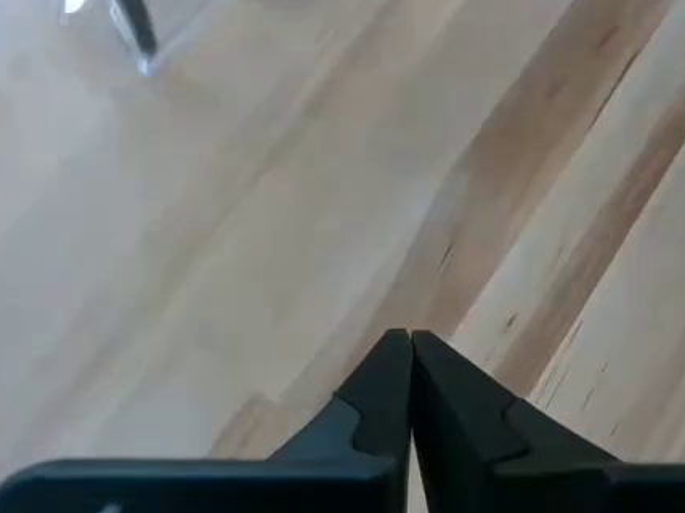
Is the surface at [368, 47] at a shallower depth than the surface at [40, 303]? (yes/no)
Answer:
no
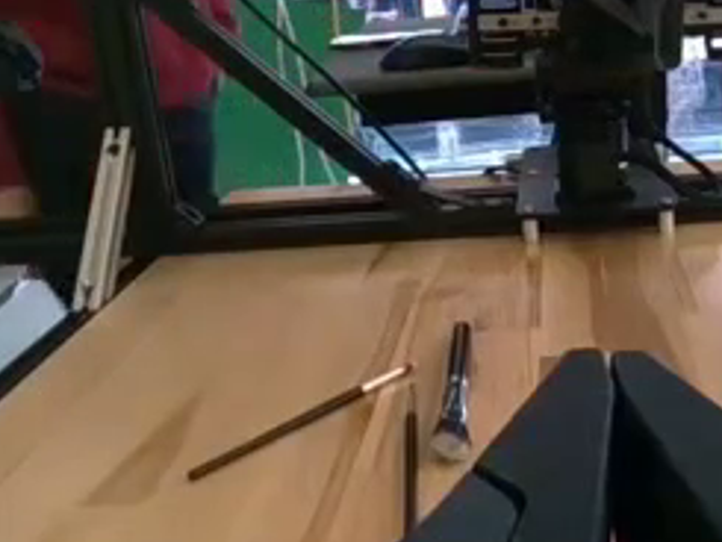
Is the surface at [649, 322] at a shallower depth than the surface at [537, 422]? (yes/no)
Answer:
no
